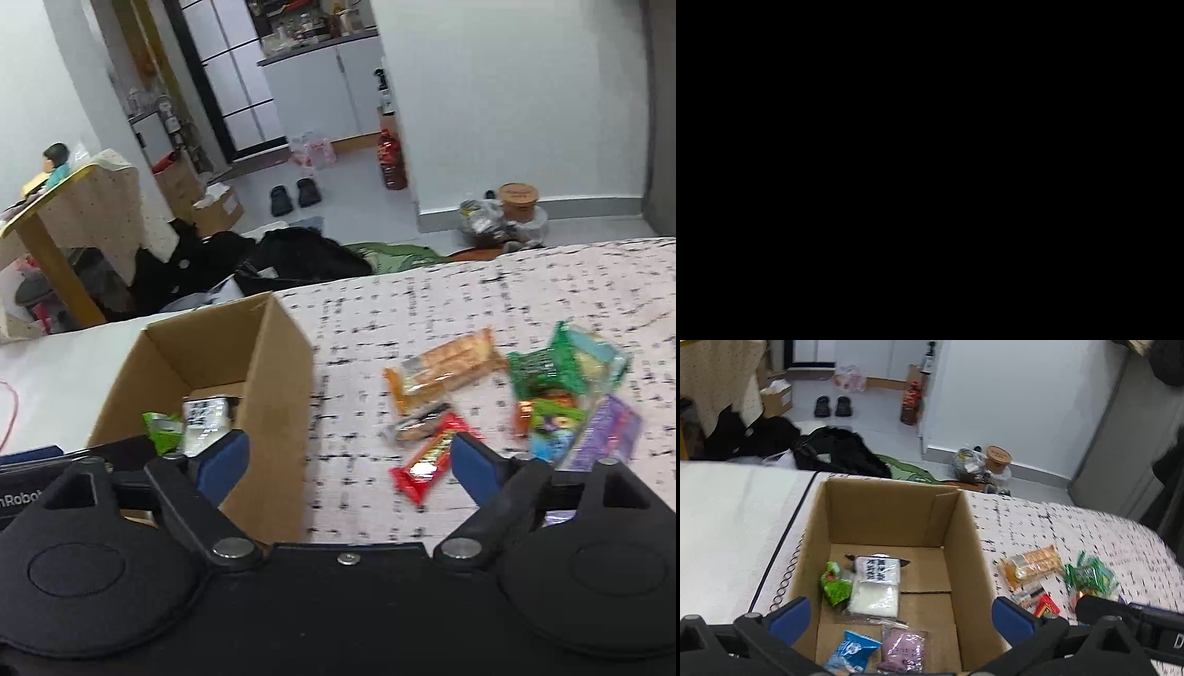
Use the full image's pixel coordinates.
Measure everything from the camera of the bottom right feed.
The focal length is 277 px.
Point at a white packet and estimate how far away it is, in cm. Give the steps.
Pixel: (877, 586)
Edge pixels: (872, 616), (878, 556)
Apparent size = √((878 − 872)² + (616 − 556)²) = 60 px
Physical size ≈ 6.1 cm
Distance from the camera = focal length × physical size / apparent size = 277 × 6.1 / 60 = 28.2 cm
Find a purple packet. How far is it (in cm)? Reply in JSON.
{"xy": [903, 649], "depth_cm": 22.8}
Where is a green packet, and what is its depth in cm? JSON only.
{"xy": [834, 586], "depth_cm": 25.2}
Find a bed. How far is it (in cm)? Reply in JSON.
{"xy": [701, 526], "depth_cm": 32.5}
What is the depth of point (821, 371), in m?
2.469
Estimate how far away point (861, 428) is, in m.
1.582
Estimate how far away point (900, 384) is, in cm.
217.4
